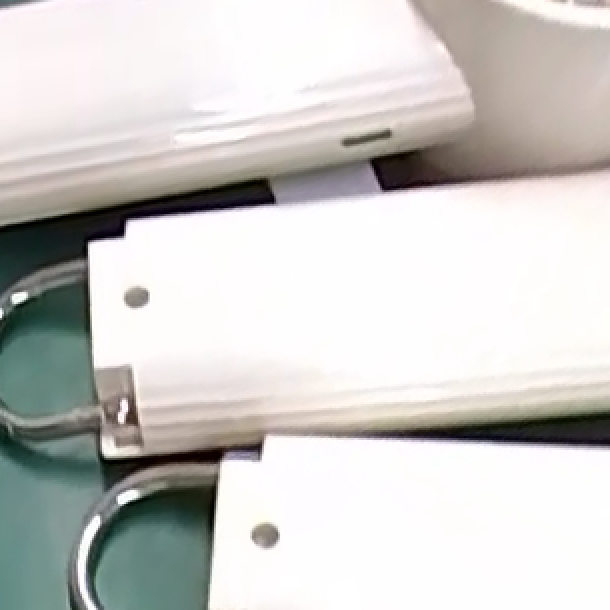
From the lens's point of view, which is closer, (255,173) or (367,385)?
(367,385)

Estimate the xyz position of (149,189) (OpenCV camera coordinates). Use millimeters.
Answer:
(-28, -21, 220)

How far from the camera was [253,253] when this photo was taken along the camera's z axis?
0.208 m

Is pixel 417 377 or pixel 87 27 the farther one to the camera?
pixel 87 27

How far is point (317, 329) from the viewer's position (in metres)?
0.199

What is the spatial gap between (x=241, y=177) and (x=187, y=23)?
31 millimetres

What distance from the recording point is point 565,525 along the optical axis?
0.190 m

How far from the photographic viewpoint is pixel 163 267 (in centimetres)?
20.4

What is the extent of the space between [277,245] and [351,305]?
0.017m

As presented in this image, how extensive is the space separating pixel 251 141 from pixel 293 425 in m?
0.052

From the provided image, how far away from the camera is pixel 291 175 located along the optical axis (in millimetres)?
227

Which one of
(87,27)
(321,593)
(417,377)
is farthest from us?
(87,27)

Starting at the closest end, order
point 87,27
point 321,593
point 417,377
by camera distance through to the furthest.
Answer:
point 321,593 → point 417,377 → point 87,27

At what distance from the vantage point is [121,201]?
0.726 feet

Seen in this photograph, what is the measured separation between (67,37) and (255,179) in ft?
0.138

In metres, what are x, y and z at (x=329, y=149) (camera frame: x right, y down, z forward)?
(0.004, -0.027, 0.221)

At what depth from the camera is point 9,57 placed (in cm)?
21.8

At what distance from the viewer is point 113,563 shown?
0.683ft

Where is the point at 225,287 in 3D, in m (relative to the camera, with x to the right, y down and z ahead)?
(-0.013, -0.003, 0.204)

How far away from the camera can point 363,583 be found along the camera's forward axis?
18.3 centimetres

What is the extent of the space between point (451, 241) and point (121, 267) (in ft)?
0.181

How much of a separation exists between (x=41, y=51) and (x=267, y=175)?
4.6 cm

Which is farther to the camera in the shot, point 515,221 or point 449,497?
point 515,221
